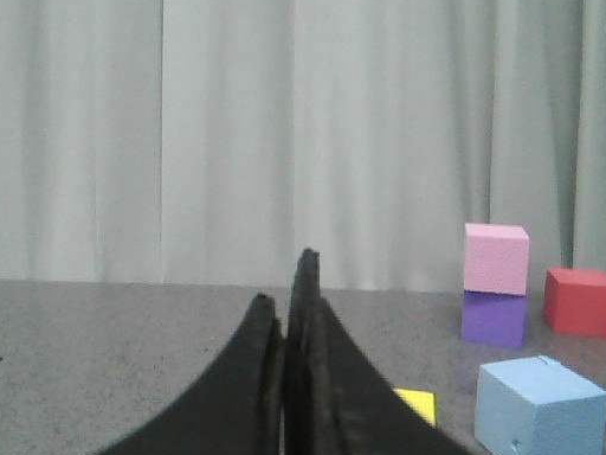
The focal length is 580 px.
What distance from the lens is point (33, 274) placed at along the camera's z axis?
0.814 m

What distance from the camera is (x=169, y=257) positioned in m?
0.800

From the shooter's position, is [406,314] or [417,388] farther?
[406,314]

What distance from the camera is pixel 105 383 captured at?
0.523 metres

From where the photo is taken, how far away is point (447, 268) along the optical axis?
0.788m

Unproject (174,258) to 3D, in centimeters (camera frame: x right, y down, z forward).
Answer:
(-17.7, 4.3, 80.0)

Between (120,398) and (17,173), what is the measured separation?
43.6cm

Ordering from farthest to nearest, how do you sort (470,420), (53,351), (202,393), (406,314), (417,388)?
(406,314)
(53,351)
(417,388)
(470,420)
(202,393)

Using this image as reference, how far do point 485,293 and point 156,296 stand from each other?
1.326 ft

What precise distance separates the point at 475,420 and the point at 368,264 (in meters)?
0.360

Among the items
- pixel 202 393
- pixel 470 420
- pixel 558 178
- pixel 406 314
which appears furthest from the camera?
pixel 558 178

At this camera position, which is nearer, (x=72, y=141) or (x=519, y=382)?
(x=519, y=382)

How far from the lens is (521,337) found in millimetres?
608

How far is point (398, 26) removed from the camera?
0.738 meters

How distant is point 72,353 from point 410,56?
52.6cm

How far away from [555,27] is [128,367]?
637 millimetres

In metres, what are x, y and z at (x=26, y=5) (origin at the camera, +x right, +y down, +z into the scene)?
(-0.363, -0.292, 0.755)

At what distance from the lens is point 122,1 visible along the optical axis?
747 mm

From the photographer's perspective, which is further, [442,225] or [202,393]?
[442,225]

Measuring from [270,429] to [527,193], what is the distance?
73.2 cm

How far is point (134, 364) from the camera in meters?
0.561

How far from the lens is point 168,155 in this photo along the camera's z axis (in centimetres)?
77.5

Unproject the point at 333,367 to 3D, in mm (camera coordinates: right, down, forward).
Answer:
(5, 21, 90)
